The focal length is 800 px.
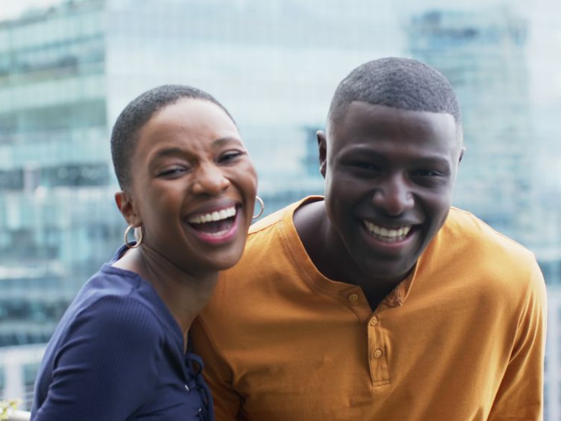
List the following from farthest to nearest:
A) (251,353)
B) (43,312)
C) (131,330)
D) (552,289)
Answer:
1. (552,289)
2. (43,312)
3. (251,353)
4. (131,330)

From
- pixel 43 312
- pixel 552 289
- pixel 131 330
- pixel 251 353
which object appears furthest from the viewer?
pixel 552 289

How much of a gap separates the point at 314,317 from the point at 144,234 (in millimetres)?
323

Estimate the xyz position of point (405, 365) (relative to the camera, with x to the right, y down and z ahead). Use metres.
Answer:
(0.21, 0.26, 1.36)

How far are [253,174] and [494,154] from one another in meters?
30.4

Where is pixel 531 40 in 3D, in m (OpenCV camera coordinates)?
(10.03, -6.80, 32.47)

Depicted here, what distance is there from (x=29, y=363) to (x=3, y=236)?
3.98 meters

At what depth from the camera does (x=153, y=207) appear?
123 cm

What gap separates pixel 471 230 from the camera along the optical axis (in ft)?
4.69

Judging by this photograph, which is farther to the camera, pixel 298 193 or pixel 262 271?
pixel 298 193

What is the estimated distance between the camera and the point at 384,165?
3.98 ft

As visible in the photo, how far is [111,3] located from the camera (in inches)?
996

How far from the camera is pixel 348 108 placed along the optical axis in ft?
4.07

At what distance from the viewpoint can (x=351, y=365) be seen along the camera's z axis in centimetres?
136

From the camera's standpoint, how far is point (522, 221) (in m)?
29.9

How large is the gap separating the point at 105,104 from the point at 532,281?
976 inches

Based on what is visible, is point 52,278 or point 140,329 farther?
point 52,278

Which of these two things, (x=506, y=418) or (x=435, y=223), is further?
(x=506, y=418)

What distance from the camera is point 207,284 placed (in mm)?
1330

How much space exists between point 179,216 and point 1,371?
23.9 meters

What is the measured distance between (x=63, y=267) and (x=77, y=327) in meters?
24.3

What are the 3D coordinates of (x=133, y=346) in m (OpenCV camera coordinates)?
(-0.21, 0.20, 1.15)

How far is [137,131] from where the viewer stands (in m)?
1.26
